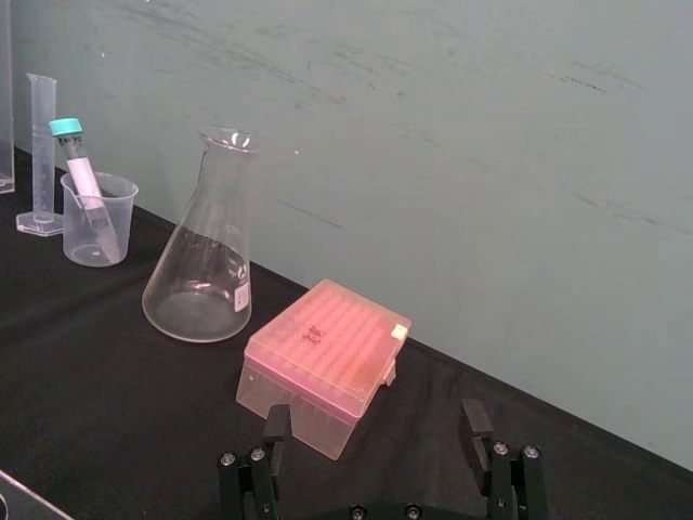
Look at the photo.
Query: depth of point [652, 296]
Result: 561 millimeters
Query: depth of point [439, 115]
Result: 589 millimeters
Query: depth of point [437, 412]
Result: 347 millimeters
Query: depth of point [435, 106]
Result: 587 millimeters
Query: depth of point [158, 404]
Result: 271 millimeters
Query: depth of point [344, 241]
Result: 702 millimeters
